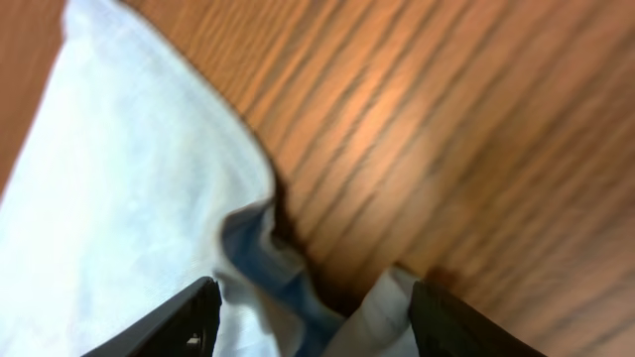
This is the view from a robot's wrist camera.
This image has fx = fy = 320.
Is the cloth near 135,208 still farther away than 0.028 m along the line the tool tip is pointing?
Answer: yep
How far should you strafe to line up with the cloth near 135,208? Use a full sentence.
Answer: To line the gripper up with the cloth near 135,208, it needs to move 0.089 m to the left.
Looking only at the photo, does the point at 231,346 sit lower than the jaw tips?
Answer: Yep.
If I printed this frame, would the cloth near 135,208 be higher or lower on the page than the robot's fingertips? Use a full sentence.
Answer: The cloth near 135,208 is higher in the frame.
